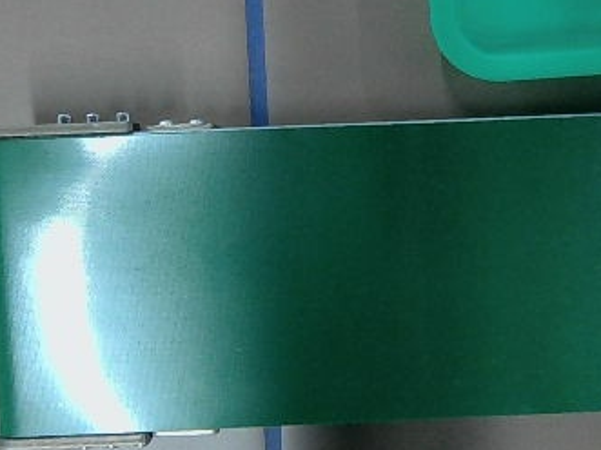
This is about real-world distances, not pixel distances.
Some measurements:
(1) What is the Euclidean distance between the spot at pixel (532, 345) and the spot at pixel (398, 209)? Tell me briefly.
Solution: approx 9.7 cm
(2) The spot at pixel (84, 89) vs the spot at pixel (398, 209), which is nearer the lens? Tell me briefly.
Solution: The spot at pixel (398, 209), I think.
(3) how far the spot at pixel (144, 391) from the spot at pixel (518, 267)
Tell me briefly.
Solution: Close to 19.7 cm.
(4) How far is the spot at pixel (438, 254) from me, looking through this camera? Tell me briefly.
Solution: Roughly 41.7 cm from the viewpoint.
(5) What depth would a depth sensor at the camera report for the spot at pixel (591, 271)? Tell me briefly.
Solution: Estimated at 41.9 cm.
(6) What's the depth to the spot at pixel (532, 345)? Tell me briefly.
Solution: About 42.2 cm.
